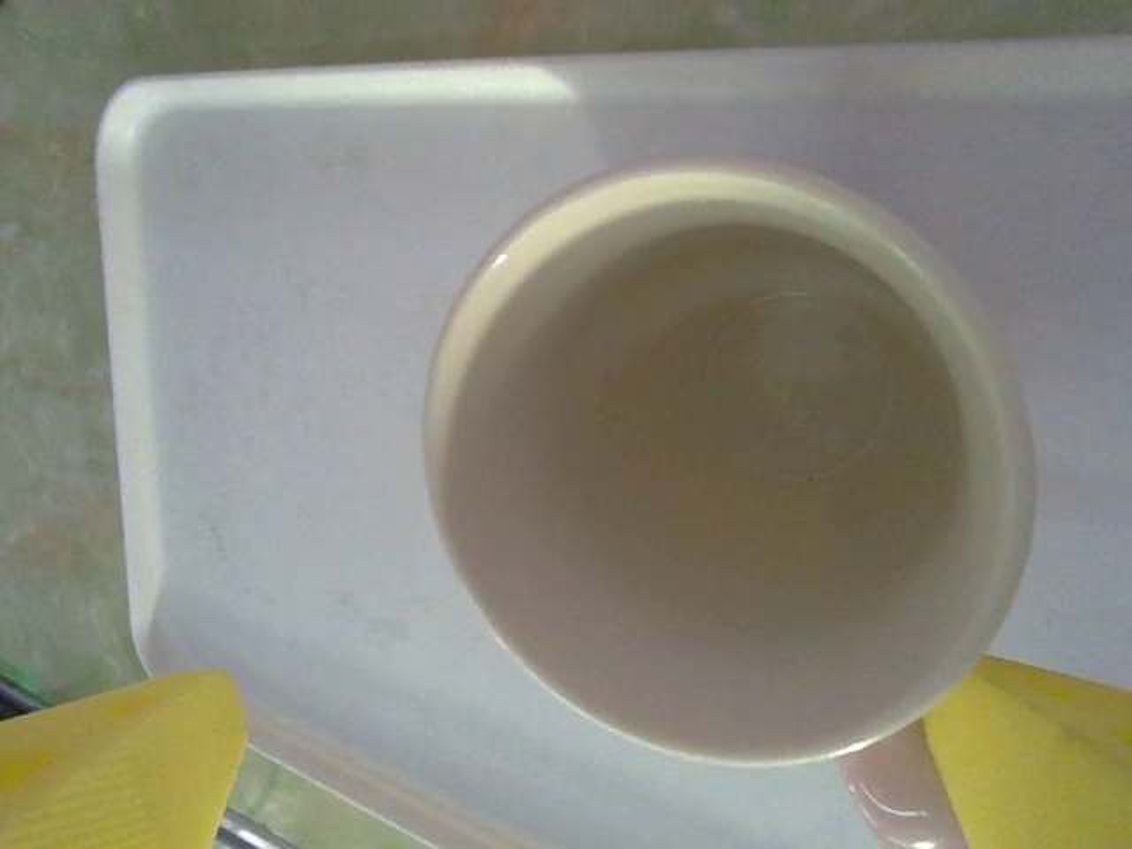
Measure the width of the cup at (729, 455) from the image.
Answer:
8.0 centimeters
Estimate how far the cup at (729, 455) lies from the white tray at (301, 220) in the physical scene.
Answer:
17.1 centimeters
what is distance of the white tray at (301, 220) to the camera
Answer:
24.5 centimeters
